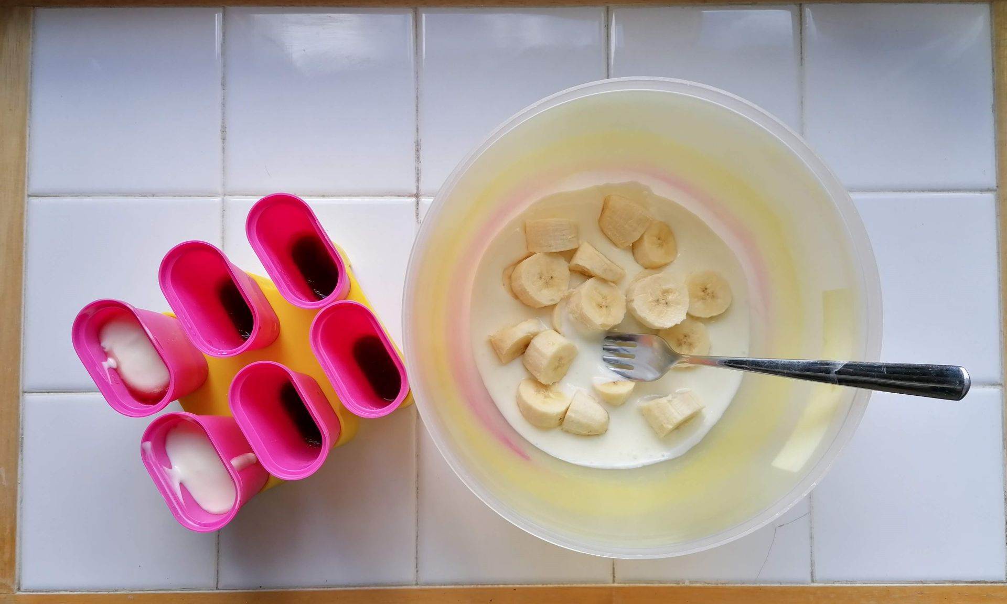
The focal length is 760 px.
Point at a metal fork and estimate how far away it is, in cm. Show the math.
Pixel: (828, 371)
Edges: (601, 347), (970, 384)
Span in the image = √((970 − 601)² + (384 − 347)²) = 371 px
Actual span ≈ 16.1 cm
Distance = focal length × actual span ÷ span in the image = 760 × 16.1 ÷ 371 = 33.0 cm
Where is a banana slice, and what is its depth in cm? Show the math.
Pixel: (540, 280)
Edges: (514, 292), (567, 268)
Span in the image = √((567 − 514)² + (292 − 268)²) = 58 px
Actual span ≈ 3.3 cm
Distance = focal length × actual span ÷ span in the image = 760 × 3.3 ÷ 58 = 43.2 cm
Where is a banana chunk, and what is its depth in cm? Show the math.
Pixel: (670, 412)
Edges: (646, 419), (701, 402)
Span in the image = √((701 − 646)² + (419 − 402)²) = 58 px
Actual span ≈ 3.1 cm
Distance = focal length × actual span ÷ span in the image = 760 × 3.1 ÷ 58 = 40.6 cm
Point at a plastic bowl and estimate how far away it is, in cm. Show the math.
Pixel: (781, 292)
Edges: (612, 553), (693, 83)
Span in the image = √((693 − 612)² + (553 − 83)²) = 477 px
Actual span ≈ 25.2 cm
Distance = focal length × actual span ÷ span in the image = 760 × 25.2 ÷ 477 = 40.2 cm
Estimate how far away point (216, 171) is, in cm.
44.6
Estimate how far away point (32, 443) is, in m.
0.447
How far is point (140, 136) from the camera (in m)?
0.450
